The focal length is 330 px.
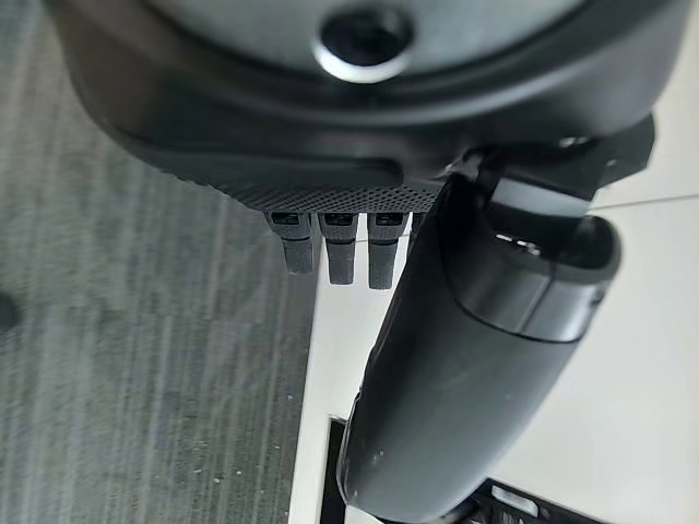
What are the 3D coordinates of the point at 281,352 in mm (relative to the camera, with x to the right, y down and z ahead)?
(-189, 171, 733)

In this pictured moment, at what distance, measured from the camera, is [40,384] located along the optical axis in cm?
45.5

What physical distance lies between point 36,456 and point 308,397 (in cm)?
45.7

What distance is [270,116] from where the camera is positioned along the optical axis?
0.05m

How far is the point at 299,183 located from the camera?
0.07 m

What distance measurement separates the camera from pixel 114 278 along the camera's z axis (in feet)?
1.68

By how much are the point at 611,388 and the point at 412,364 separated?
459 mm

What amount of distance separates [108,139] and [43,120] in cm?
7.6

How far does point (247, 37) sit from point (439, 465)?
0.09 metres

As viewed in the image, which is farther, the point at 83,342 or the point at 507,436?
the point at 83,342

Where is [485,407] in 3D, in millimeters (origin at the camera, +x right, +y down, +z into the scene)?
(23, 26, 64)

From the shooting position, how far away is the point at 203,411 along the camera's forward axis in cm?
61.6

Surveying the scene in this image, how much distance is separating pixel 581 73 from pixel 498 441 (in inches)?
2.59

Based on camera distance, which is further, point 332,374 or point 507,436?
point 332,374

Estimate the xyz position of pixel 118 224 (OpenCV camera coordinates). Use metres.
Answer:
(-0.387, -0.079, 0.514)

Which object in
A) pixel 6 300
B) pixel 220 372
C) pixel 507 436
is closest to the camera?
pixel 507 436

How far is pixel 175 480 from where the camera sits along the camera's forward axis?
0.58m

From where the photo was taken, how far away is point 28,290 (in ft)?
1.46

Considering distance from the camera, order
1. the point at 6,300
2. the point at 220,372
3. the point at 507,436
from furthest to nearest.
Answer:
the point at 220,372 > the point at 6,300 > the point at 507,436

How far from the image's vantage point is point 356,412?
0.274 ft

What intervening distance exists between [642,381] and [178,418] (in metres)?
0.70

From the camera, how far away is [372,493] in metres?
0.08

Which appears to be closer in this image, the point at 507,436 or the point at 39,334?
the point at 507,436
